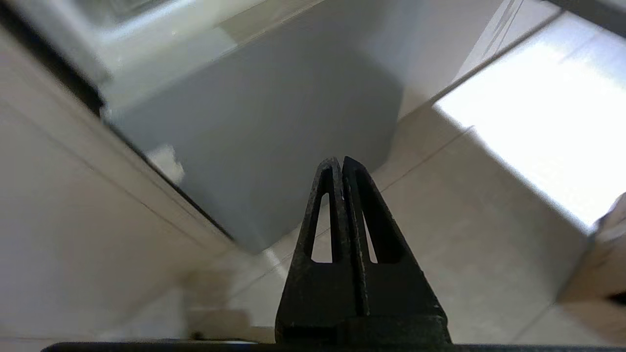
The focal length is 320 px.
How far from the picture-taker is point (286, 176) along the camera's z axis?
2.636 ft

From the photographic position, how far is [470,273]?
3.240ft

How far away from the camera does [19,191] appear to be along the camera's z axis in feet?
1.636

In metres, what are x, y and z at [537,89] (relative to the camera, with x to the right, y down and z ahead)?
(0.942, -0.358, 1.310)

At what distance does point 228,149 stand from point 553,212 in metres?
1.105

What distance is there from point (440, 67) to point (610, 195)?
757mm

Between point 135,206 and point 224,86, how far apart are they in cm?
38.3

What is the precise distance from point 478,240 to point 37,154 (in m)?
1.139

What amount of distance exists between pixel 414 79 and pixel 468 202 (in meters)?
0.466

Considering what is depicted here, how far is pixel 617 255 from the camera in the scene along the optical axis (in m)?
0.867

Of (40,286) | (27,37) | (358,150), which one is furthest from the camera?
(358,150)

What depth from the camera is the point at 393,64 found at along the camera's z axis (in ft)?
2.412

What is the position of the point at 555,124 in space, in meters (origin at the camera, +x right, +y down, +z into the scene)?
(0.960, -0.196, 1.231)

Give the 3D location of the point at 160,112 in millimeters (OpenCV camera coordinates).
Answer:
(-217, -88, 448)

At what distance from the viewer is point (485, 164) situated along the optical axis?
1171 mm

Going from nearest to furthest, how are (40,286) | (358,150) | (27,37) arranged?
(27,37)
(40,286)
(358,150)

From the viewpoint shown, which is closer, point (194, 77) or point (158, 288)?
point (194, 77)

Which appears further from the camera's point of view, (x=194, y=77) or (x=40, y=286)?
(x=40, y=286)

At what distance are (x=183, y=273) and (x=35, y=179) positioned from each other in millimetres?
635

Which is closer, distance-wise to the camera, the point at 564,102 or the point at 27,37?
the point at 27,37

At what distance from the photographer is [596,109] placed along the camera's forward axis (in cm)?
124.5

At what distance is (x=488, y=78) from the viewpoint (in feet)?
4.438

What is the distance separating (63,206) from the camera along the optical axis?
1.867 ft
